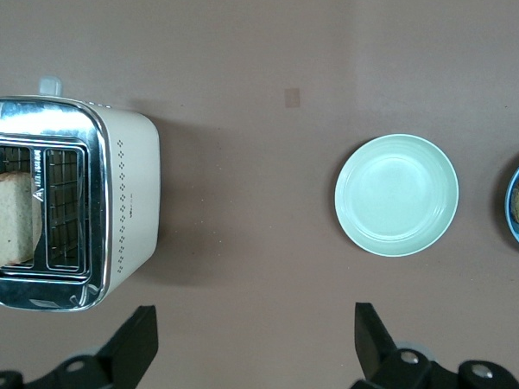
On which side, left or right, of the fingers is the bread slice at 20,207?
left
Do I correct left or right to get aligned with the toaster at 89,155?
left
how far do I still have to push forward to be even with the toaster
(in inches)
8.1
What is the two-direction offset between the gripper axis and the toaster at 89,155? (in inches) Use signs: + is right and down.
-7.8, -3.0
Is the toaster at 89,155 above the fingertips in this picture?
yes
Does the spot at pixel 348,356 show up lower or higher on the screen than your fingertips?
lower
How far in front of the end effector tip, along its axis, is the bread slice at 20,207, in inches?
8.2
